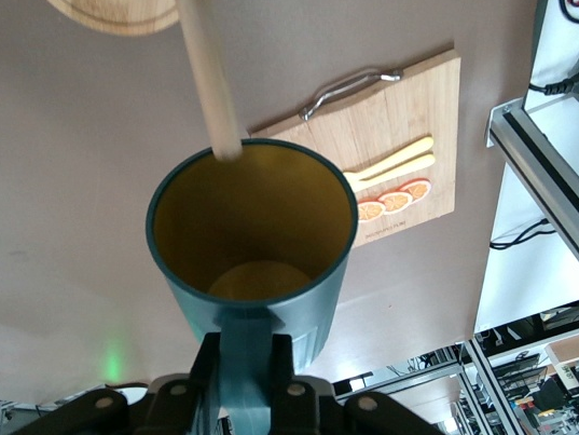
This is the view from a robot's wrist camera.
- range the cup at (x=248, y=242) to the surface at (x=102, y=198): 13.8 inches
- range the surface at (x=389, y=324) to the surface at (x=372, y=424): 45.6 inches
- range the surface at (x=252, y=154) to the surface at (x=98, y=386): 42.3 inches
